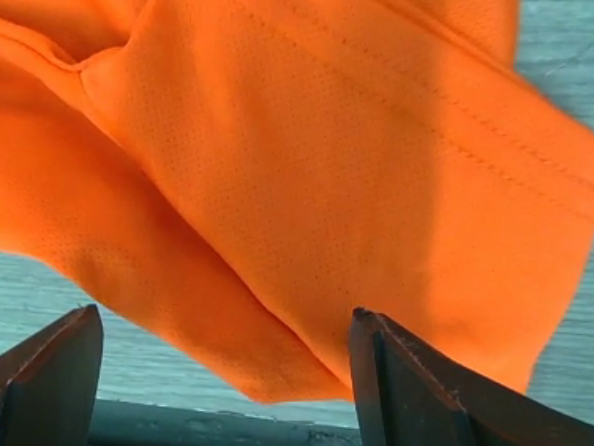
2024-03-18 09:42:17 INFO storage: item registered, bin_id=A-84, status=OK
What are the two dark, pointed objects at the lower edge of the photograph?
The gripper's jaws.

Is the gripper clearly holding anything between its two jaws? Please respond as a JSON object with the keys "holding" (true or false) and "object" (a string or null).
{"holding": false, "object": null}

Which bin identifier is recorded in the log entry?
The recorded bin identifier is A-84.

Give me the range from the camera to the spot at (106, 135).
0.158 m

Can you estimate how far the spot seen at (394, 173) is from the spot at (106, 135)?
0.075 m

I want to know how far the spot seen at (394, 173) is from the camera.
0.164 m

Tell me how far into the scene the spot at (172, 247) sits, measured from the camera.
0.165 m

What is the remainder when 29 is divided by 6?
The remainder when 29 is divided by 6 is 5.

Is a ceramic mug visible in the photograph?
No, none is visible.

